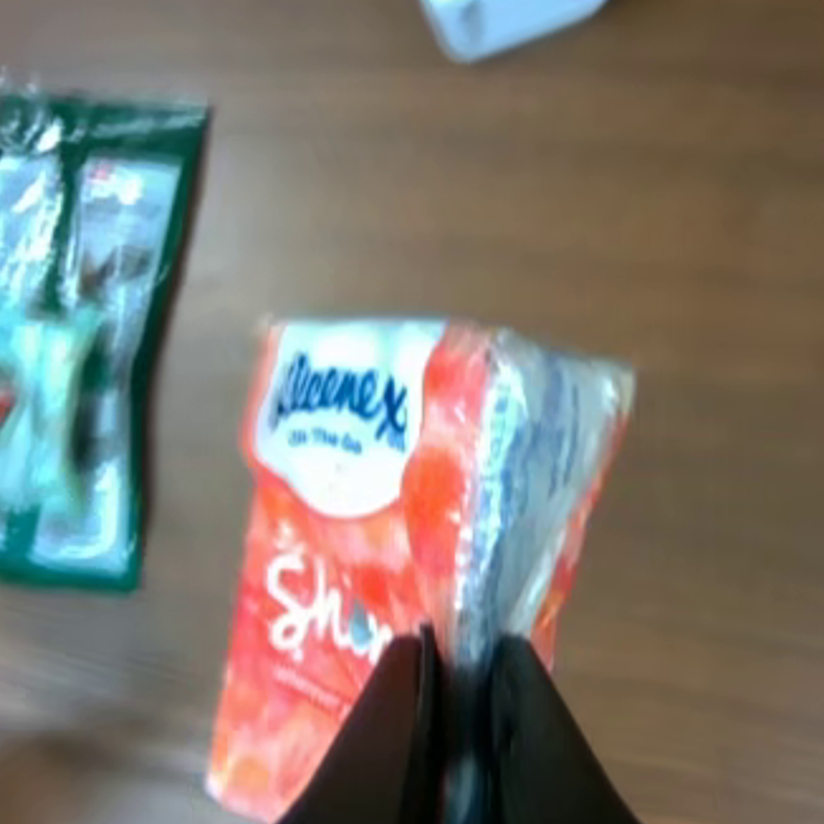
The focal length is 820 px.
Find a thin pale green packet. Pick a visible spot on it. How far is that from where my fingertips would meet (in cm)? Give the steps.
Where the fingertips would meet: pixel (460, 675), depth ≈ 9.5 cm
Thin pale green packet: pixel (97, 160), depth ≈ 48.4 cm
Ahead = object depth − fingertip depth = 48.4 − 9.5 = 38.9 cm
Right of the fingertips ≈ -21.6 cm
Down from the fingertips ≈ -16.2 cm
Total distance = √(ahead² + right² + down²) = √(38.9² + (-21.6)² + (-16.2)²) = 47.4 cm
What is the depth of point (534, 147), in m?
0.44
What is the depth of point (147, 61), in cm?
49.3
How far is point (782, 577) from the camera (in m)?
0.40
